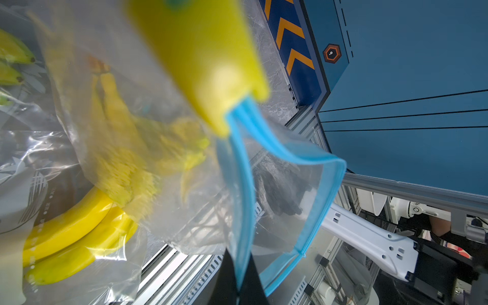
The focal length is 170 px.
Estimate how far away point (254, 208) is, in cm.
6.3
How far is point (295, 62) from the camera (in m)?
0.53
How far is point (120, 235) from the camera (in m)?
0.24
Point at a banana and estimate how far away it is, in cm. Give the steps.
Location: (49, 237)
Edge pixels: (56, 216), (73, 242)
Span in the image = sqrt((73 - 56)**2 + (242 - 216)**2) = 31 px
Physical span ~ 3.6 cm
Depth = focal length * physical span / span in the image = 170 * 3.6 / 31 = 19.7 cm
